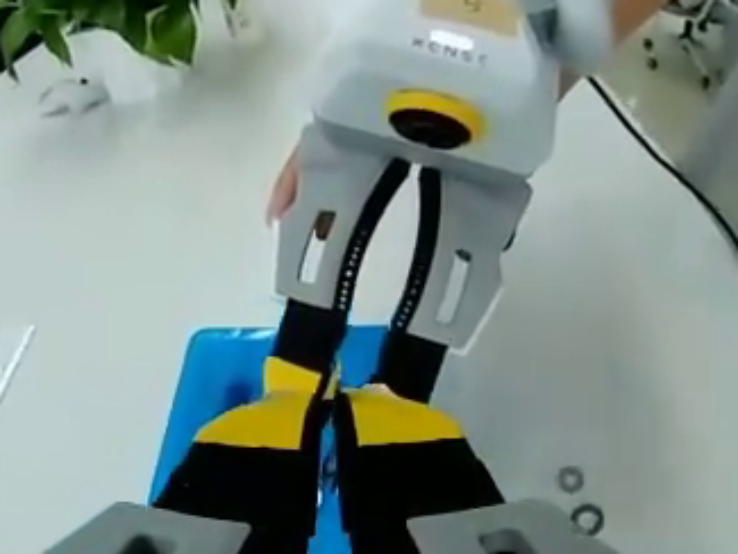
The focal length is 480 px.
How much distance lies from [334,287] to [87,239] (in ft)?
1.10

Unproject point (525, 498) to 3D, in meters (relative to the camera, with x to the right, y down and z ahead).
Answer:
(0.085, 0.122, 0.230)

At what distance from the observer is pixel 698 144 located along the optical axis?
1.253 feet

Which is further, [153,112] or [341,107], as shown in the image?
[153,112]

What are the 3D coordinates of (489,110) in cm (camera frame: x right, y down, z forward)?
(3.2, -4.2, 11.6)

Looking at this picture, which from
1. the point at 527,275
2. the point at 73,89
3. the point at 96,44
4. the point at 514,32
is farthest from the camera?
the point at 73,89

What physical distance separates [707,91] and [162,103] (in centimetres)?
252.5

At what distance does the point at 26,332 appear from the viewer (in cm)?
31.5

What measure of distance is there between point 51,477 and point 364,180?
10.50 inches

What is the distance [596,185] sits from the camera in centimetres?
39.5

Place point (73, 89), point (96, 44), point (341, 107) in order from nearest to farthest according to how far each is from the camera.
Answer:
point (341, 107), point (96, 44), point (73, 89)

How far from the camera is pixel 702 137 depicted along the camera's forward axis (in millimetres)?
375

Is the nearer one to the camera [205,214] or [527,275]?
[527,275]

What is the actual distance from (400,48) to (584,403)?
0.787ft

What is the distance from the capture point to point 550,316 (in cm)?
31.0

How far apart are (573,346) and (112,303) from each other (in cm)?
33.6

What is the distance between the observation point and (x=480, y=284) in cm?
16.8

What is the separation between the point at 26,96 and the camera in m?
0.67

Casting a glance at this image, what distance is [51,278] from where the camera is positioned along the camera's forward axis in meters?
0.36

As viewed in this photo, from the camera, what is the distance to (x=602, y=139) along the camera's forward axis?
444 millimetres

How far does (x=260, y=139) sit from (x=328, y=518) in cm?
39.0

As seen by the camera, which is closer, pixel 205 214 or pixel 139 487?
pixel 139 487

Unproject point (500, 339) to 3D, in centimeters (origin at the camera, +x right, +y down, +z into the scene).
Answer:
(8.5, 4.3, 30.2)
